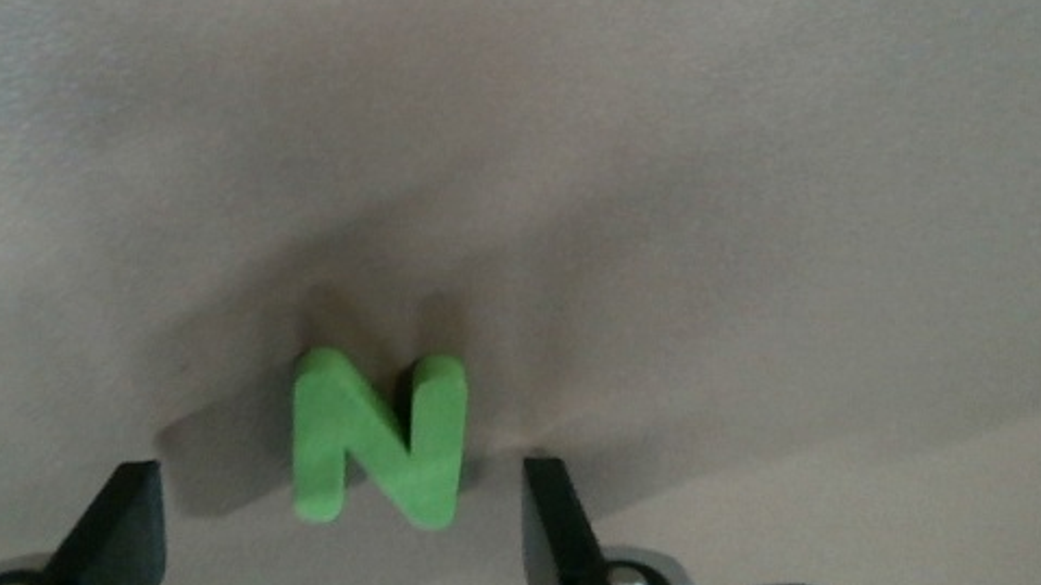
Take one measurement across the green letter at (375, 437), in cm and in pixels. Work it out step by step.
Actual size ≈ 2.8 cm
Opposite edges: (294, 433), (461, 443)
Apparent size = √((461 - 294)² + (443 - 433)²) = 167 px
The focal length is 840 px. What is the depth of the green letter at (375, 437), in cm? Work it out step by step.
Distance = focal length × actual size / apparent size = 840 × 2.8 / 167 = 14.1 cm
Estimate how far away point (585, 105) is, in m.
0.128
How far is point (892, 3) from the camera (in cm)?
12.1
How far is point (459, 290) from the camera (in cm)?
13.8
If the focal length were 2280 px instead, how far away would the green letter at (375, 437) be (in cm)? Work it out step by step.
Distance = focal length × actual size / apparent size = 2280 × 2.8 / 167 = 38.2 cm
